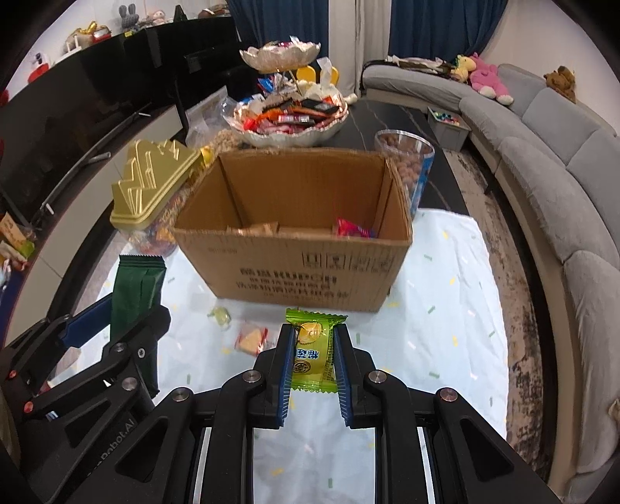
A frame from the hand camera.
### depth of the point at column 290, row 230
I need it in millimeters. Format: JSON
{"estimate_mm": 388}

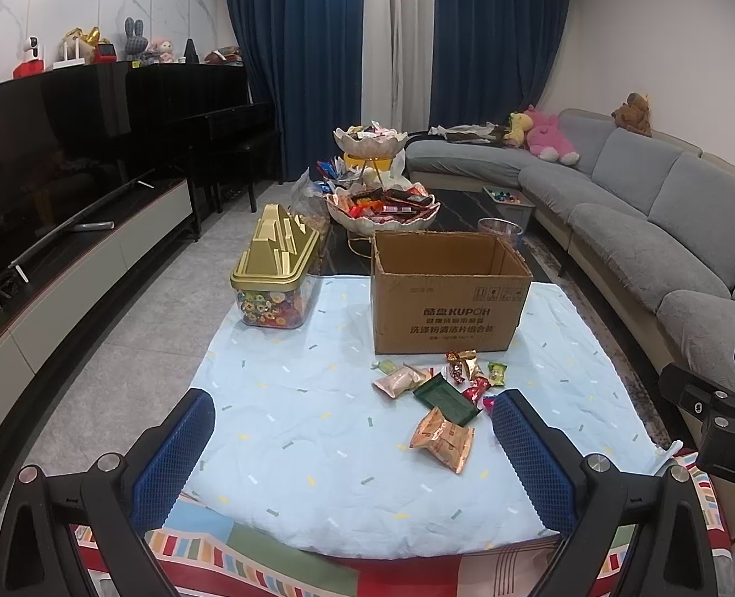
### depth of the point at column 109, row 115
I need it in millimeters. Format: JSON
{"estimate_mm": 1146}

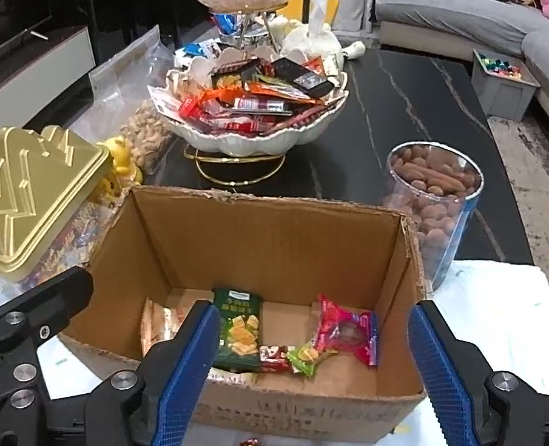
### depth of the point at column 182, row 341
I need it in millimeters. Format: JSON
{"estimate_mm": 97}

